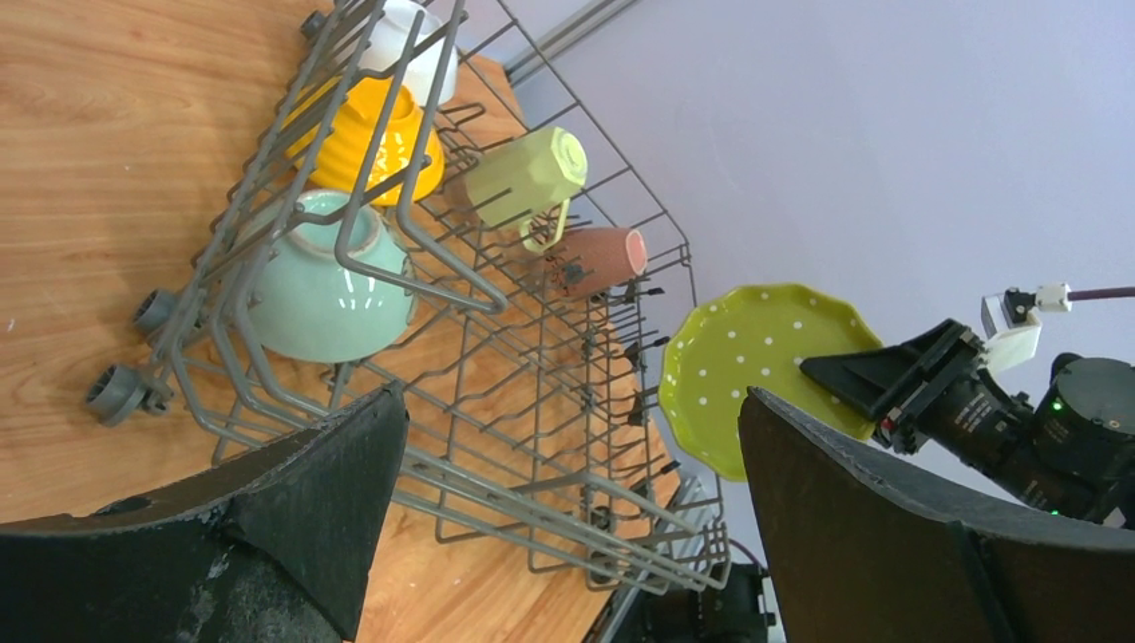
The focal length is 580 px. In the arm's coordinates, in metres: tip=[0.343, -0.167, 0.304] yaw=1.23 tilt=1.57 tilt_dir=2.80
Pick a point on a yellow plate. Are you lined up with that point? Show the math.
Yellow plate: pixel (746, 338)
Spot straight below the gripper: (116, 582)
Offset right in the picture ≈ 0.340 m
Offset up in the picture ≈ 0.254 m
Picture right, in the arm's axes = (cos(yaw), sin(yaw)) = (cos(1.23), sin(1.23)) = (0.334, 0.942)
Picture up, in the arm's axes = (-sin(yaw), cos(yaw)) = (-0.942, 0.334)
Move = offset right × picture right + offset up × picture up = 0.340 × (0.334, 0.942) + 0.254 × (-0.942, 0.334) = (-0.126, 0.405) m
Goal = tip + move = (0.343, -0.167) + (-0.126, 0.405) = (0.217, 0.238) m
Length of the move = √((-0.126)² + 0.405²) = 0.424 m
Lined up (within 0.02 m)? 0.424 ≥ 0.02, so no
